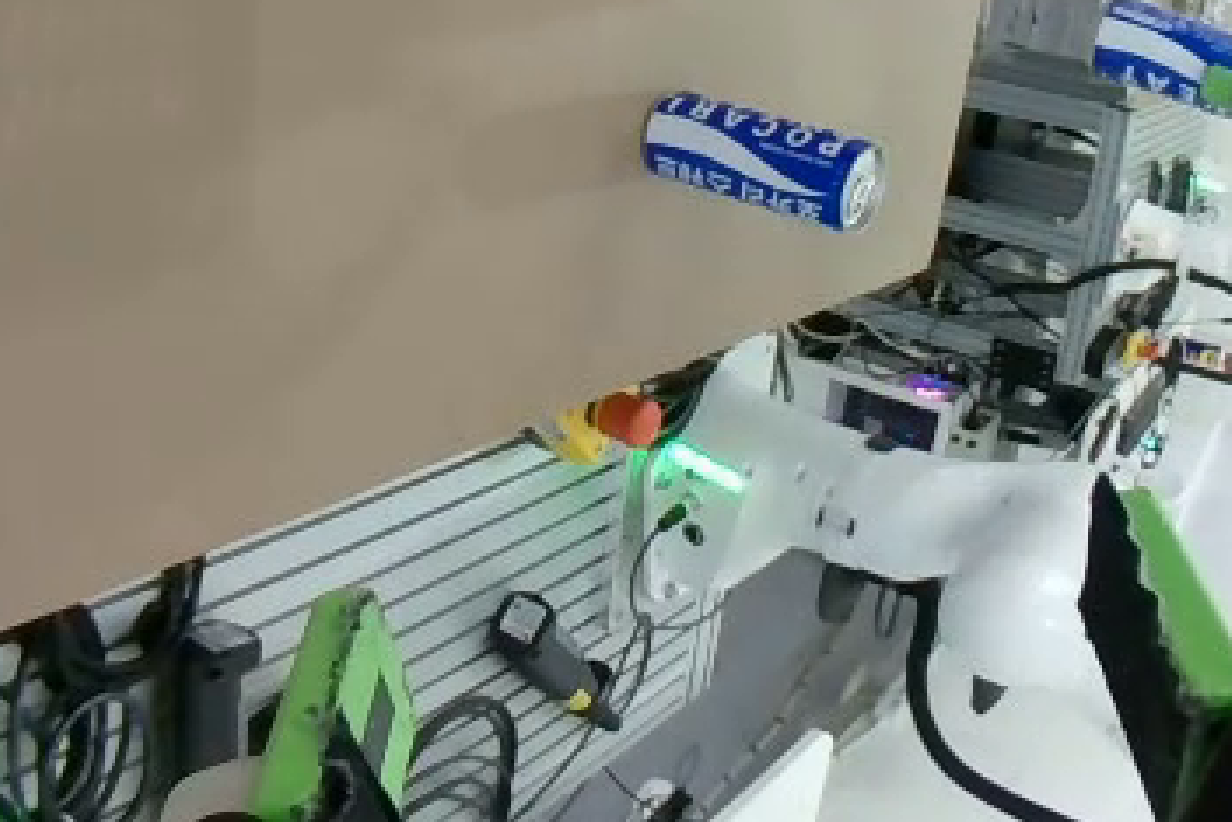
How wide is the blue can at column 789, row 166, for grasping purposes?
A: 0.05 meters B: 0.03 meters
A: 0.05 meters
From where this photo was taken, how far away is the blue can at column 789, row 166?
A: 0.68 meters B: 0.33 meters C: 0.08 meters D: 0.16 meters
A: 0.68 meters
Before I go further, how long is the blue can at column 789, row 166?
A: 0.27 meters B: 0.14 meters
B: 0.14 meters
